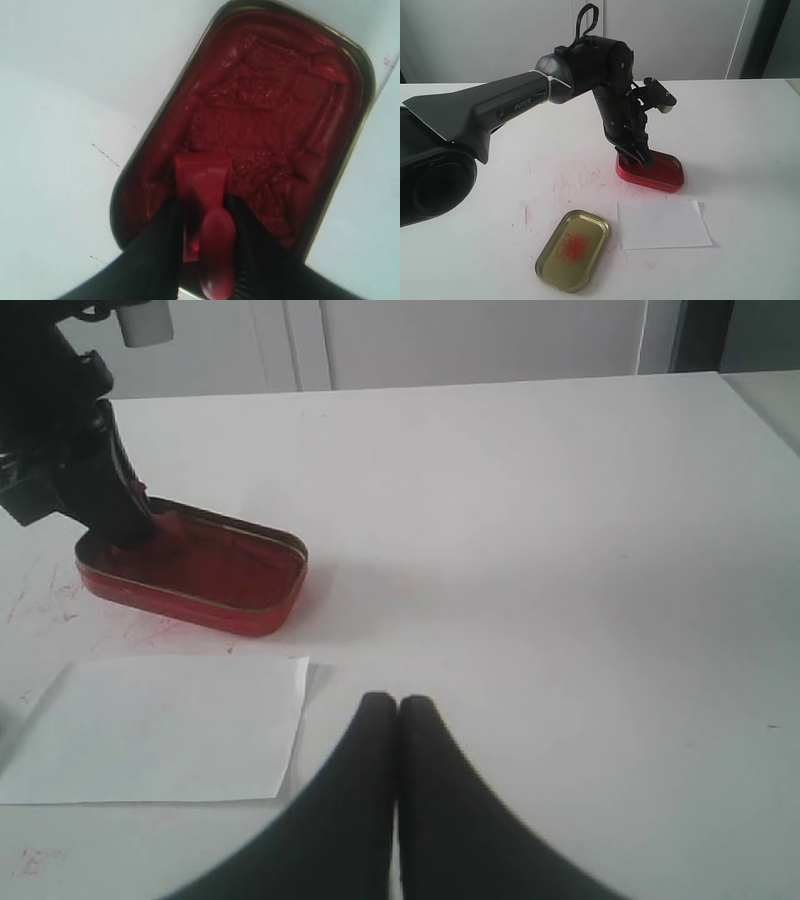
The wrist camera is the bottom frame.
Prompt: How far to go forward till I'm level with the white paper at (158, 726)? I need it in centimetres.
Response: 18.7 centimetres

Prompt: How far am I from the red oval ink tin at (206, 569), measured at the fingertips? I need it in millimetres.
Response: 308 millimetres

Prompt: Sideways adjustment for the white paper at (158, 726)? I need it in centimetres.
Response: left 12.8 centimetres

